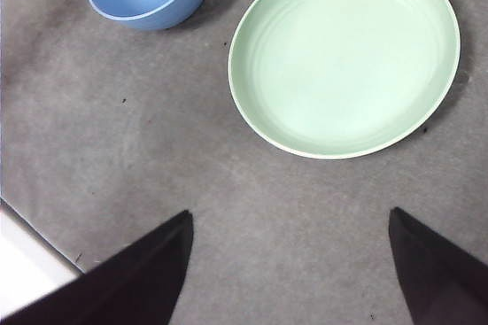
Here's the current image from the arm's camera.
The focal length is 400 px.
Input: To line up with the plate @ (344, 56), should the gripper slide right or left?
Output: right
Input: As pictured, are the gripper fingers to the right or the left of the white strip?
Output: right
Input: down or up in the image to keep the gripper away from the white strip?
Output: up
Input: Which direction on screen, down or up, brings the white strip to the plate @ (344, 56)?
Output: up
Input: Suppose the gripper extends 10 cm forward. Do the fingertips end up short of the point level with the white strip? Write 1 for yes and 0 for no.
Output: 1
